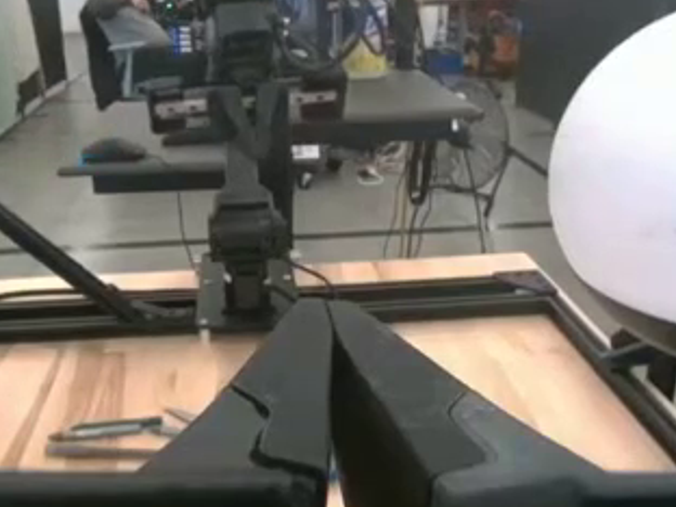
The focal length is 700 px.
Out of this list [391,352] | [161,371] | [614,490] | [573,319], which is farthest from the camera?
[573,319]

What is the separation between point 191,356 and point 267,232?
6.46 inches

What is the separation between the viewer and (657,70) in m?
0.377

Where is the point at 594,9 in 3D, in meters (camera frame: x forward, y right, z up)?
(3.918, 1.383, 1.330)

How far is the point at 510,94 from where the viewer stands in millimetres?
4711

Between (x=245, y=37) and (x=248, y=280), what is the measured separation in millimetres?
323

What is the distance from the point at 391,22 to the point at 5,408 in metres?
1.249

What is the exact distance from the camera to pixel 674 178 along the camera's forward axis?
0.361m

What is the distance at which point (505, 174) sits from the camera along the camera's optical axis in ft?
13.137

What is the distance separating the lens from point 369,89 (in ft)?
4.987

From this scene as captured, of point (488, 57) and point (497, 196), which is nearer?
point (497, 196)

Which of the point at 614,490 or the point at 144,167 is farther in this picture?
the point at 144,167

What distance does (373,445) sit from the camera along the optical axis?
79 mm

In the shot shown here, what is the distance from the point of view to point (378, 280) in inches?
38.08

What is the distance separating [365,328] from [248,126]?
0.545 metres

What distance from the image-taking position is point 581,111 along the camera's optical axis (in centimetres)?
40.7

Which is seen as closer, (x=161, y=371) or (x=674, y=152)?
(x=674, y=152)

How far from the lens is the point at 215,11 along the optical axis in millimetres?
607

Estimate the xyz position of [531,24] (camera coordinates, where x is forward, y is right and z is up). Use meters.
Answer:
(4.378, 1.172, 1.402)

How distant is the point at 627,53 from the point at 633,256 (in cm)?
11.1

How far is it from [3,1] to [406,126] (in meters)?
4.121

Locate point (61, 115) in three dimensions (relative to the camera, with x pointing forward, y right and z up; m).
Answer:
(4.881, -2.008, 0.997)

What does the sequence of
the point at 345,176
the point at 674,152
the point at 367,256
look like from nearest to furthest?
the point at 674,152 < the point at 367,256 < the point at 345,176
